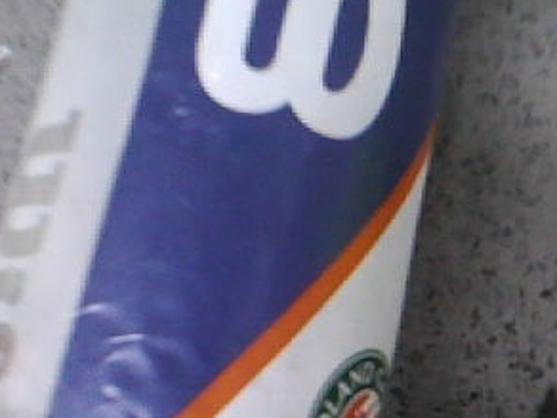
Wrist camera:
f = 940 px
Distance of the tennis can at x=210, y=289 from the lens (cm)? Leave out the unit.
13.4

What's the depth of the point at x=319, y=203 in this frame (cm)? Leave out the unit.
14.1

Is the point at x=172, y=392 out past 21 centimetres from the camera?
no

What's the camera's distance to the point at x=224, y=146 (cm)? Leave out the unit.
13.9

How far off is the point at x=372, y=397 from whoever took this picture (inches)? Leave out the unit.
5.8

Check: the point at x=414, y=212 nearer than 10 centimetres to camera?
no

